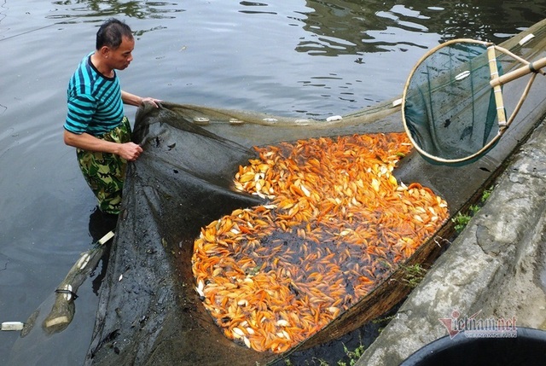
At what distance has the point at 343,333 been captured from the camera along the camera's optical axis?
10.2ft

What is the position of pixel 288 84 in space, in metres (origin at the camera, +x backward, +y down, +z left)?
(-7.52, -1.58, -0.25)

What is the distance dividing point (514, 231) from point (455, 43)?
1616 millimetres

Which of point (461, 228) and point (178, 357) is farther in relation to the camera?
point (461, 228)

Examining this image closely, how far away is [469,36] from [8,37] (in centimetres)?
861

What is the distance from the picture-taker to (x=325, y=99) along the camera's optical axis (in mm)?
7113

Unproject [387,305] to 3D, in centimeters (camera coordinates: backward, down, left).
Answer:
(-318, 83, -78)

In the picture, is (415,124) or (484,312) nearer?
(484,312)

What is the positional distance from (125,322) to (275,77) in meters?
5.48

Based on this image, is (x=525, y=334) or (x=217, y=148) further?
(x=217, y=148)

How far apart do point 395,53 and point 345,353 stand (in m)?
6.39

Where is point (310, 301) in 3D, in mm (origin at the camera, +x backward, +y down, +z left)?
(-3502, 887, -284)

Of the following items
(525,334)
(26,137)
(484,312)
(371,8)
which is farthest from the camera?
(371,8)

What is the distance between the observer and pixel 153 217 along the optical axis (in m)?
3.60

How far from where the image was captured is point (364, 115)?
4.85 meters

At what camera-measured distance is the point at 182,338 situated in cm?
301

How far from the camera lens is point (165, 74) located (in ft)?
25.5

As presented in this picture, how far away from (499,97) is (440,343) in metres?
2.08

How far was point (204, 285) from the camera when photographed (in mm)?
3672

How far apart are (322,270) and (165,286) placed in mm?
1241

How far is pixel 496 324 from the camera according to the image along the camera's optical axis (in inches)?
99.7

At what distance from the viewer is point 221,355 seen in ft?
9.88

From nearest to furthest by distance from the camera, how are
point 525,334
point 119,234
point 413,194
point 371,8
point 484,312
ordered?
point 525,334 < point 484,312 < point 119,234 < point 413,194 < point 371,8
